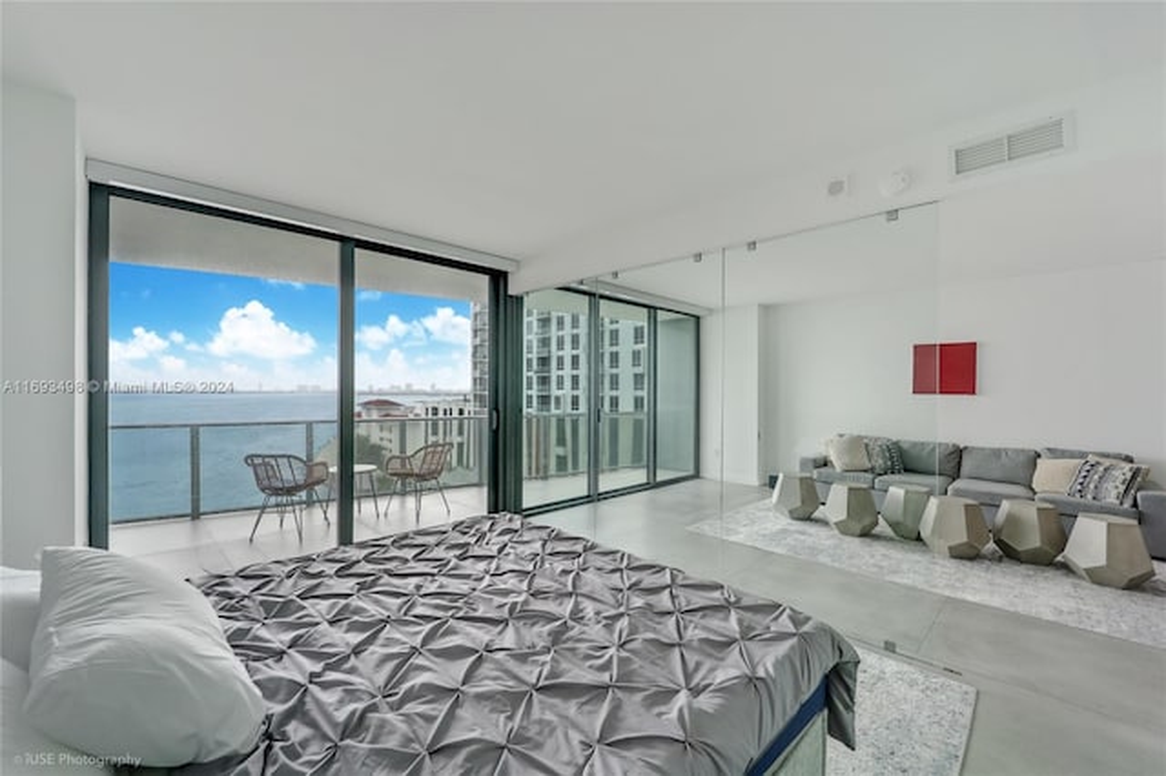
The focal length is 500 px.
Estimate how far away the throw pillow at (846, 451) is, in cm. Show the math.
Endpoints: (827, 453), (869, 453)
True size ≈ 26.7 cm
Size in the image = 869 − 827 = 42 px
Distance = focal length × true size / size in the image = 500 × 26.7 / 42 = 317.9 cm
